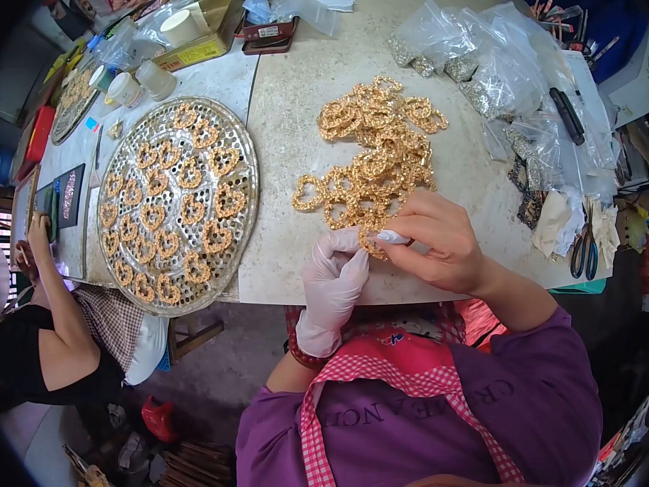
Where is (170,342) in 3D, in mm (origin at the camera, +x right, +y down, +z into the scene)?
(-504, 316, 654)

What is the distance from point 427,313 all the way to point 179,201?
48.1 cm

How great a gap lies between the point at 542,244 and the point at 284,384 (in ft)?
1.571

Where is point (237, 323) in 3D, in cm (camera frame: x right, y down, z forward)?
(-41.9, 37.9, 109.9)

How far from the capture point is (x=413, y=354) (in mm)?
271

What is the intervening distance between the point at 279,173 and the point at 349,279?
180mm

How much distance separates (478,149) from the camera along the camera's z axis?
31.4 cm

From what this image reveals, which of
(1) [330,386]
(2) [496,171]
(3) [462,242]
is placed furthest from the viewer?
(2) [496,171]

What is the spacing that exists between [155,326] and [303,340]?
51.7cm

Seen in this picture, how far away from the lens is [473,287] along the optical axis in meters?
0.211

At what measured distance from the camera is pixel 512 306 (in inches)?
9.14

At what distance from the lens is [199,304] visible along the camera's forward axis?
33.2 cm

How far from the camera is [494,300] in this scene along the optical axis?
0.233 m

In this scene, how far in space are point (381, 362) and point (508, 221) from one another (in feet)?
0.927

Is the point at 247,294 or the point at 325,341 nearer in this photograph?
the point at 325,341

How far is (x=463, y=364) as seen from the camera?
0.761 feet

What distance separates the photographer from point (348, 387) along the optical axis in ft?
0.856

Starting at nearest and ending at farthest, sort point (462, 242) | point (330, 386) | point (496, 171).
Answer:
point (462, 242) < point (330, 386) < point (496, 171)

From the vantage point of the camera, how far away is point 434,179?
1.040 feet

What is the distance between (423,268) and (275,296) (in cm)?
19.6

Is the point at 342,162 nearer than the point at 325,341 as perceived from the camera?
No

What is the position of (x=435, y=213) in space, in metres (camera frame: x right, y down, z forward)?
(0.093, -0.026, 0.196)

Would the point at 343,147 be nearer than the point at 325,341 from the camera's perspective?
No
